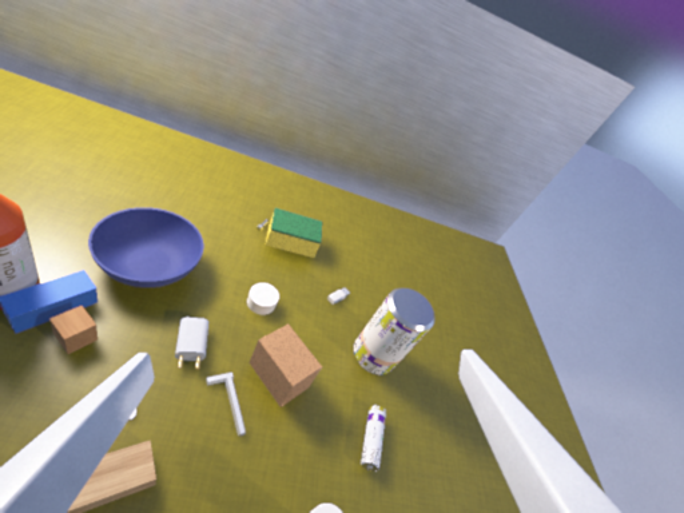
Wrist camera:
the charger @ <191, 341> distance to camera	446mm
pixel <424, 194> z distance from camera	893mm
range to the block @ <118, 477>	336mm
point-to-point distance the block @ <118, 477>–the box @ <285, 364>	180mm
true distance the hex key @ <233, 400> to pixel <424, 194>	643mm
the can @ <393, 330> depth from viewpoint	467mm
